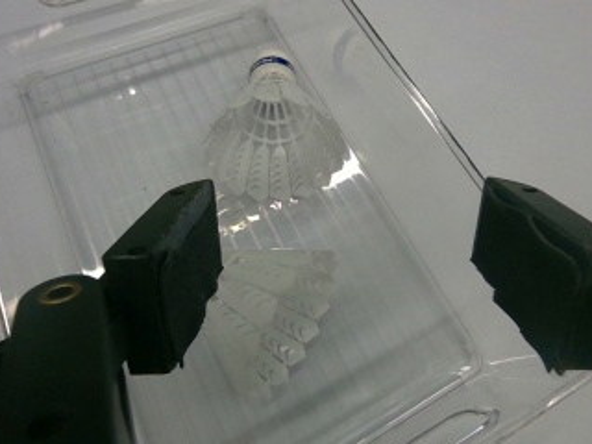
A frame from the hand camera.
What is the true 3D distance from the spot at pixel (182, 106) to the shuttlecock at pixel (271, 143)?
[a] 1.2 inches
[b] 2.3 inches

b

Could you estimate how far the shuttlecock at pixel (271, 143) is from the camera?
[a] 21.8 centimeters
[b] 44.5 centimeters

a

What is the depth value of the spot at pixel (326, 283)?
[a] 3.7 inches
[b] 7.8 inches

b

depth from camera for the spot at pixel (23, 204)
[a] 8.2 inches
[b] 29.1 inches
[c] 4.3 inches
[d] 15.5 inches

a

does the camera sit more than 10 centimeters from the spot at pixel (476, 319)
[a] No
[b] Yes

b

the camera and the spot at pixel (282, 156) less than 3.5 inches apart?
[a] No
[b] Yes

a

